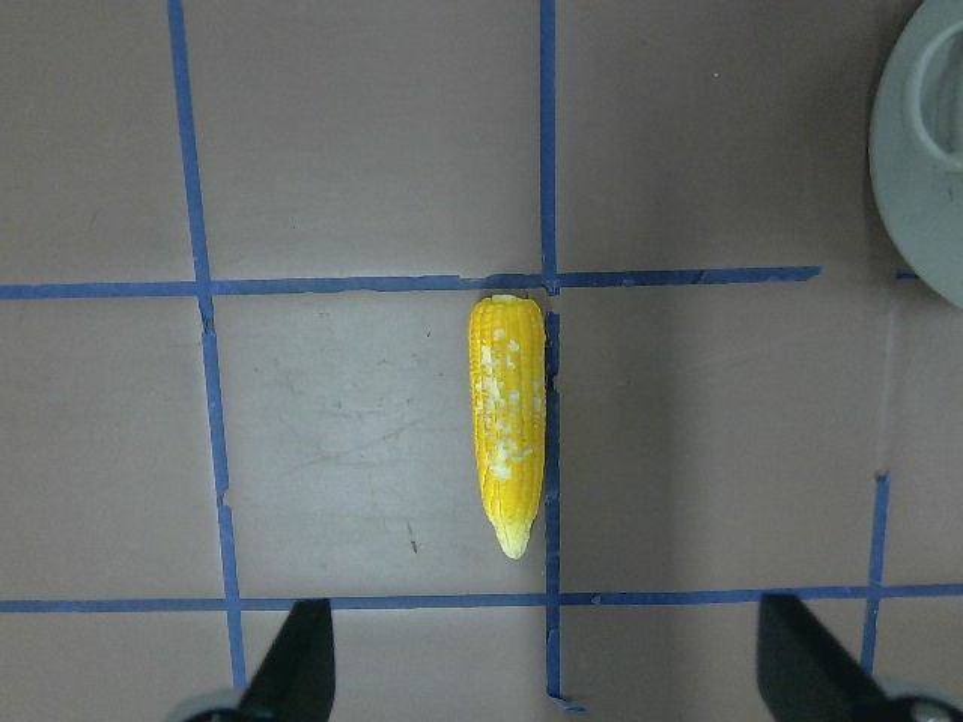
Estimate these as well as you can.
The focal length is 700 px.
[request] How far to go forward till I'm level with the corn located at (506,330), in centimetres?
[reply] 27.9 centimetres
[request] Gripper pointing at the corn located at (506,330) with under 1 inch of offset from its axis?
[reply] No
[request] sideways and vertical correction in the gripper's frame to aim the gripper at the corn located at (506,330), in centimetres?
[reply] Left: 0.2 centimetres and up: 4.7 centimetres
